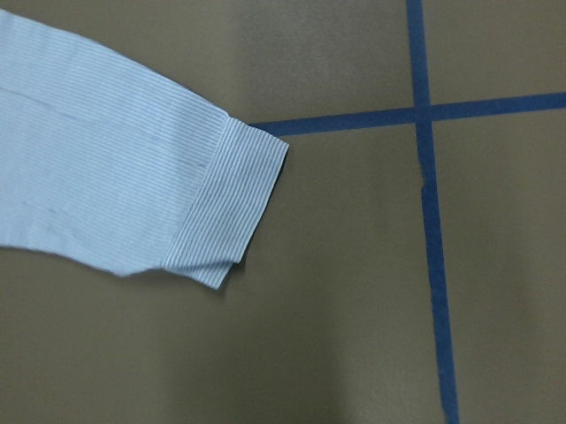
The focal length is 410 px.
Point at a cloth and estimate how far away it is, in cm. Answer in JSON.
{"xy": [128, 176], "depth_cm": 27.3}
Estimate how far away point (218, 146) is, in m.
0.265
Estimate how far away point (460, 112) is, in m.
0.253
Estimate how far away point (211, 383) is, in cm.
26.3
